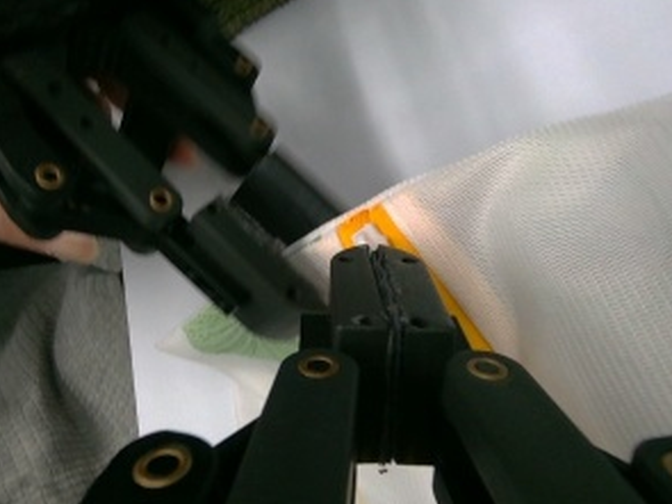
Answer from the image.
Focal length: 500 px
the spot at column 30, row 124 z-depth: 114mm
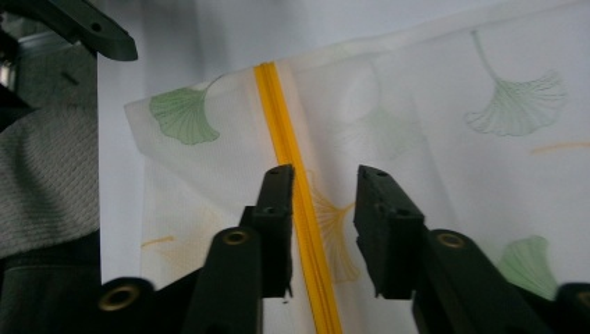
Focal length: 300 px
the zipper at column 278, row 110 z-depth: 174mm
